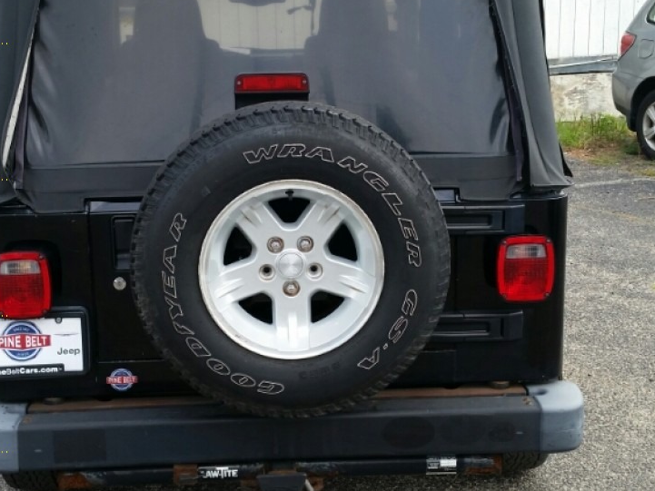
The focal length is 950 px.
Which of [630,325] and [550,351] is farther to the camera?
[630,325]

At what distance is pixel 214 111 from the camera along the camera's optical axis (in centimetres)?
292

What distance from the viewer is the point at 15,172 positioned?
286 cm

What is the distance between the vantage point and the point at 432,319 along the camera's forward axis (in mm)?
2648

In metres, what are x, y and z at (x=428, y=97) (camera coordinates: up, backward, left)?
(0.46, -3.00, -0.32)

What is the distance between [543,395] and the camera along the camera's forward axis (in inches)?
117

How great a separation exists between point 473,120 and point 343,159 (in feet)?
2.20

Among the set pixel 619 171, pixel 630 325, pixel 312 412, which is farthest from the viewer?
pixel 619 171

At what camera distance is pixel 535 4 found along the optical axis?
3119 mm

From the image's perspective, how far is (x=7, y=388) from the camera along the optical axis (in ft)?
9.48

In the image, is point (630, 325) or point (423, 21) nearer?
point (423, 21)

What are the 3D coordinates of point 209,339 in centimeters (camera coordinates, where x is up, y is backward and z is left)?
(-26, -258, 32)

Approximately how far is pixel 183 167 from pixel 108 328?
65cm

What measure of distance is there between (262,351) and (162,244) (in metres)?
0.41

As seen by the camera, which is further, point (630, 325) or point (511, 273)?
point (630, 325)

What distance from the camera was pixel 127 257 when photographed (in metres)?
2.84

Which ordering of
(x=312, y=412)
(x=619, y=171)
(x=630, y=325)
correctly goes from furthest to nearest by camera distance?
(x=619, y=171), (x=630, y=325), (x=312, y=412)

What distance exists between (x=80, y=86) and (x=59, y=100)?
0.08 meters

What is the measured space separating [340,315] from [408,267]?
240 millimetres

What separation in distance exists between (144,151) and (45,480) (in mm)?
1182

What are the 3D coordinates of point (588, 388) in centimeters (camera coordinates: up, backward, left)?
(-66, -452, -121)

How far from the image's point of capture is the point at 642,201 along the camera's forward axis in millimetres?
8322

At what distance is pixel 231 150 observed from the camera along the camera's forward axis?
2.50 metres
